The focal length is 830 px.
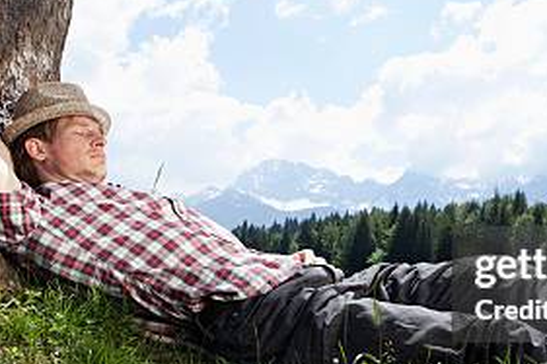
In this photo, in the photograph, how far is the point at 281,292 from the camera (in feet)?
15.4

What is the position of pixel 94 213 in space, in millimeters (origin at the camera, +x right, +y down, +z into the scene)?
(-1071, 185, 5118)

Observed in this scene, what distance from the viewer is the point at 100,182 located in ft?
18.2

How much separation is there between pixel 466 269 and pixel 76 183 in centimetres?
248

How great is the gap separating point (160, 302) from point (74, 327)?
0.61m

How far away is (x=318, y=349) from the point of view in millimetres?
4319

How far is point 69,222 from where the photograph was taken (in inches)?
200

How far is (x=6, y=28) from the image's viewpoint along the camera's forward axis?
17.2ft

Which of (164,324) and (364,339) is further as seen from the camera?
(164,324)

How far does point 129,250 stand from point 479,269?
2053mm

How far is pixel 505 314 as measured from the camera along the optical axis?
14.4 feet

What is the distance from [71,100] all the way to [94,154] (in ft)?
1.43

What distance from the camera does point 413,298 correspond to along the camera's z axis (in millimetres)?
4959

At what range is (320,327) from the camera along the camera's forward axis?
4342mm

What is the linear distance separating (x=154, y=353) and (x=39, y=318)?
655mm

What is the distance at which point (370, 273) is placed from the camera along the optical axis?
528cm

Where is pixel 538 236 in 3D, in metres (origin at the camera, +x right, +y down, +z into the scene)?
(1.81, 0.37, 5.54)

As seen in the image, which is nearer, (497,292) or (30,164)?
(497,292)

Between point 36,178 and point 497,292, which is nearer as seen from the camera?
point 497,292

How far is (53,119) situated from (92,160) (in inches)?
14.3

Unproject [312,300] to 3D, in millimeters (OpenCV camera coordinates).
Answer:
(216, 645, 4533)
